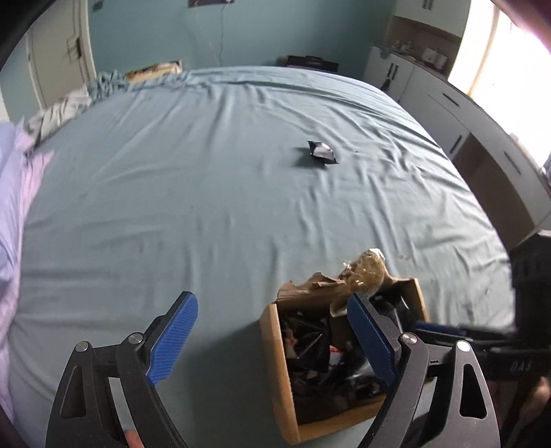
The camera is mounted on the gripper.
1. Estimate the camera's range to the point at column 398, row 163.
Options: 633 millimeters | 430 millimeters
430 millimeters
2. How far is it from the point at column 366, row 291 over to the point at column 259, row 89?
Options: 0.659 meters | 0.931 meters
0.659 meters
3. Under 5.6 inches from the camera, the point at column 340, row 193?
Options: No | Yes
No
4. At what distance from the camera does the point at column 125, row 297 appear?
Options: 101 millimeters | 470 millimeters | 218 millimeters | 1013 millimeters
218 millimeters
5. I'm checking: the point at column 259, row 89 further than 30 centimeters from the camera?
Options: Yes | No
Yes
